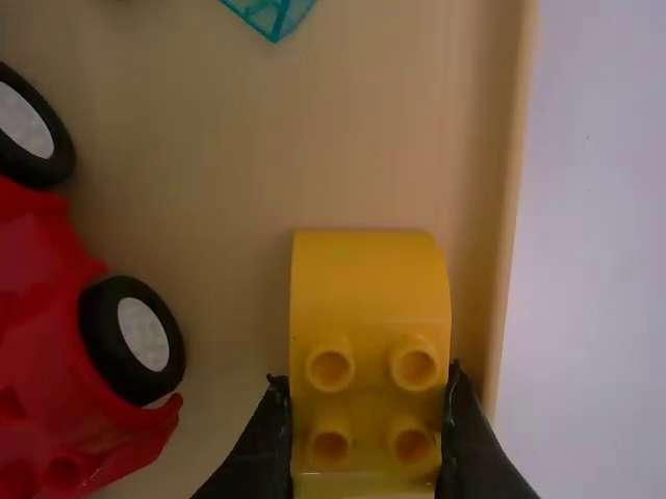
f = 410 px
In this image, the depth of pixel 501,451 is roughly 62 mm.
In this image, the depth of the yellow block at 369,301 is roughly 77 mm.
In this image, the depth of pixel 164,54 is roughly 91 mm.
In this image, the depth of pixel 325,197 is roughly 96 mm.
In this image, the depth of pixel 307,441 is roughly 64 mm.
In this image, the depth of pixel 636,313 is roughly 106 mm.
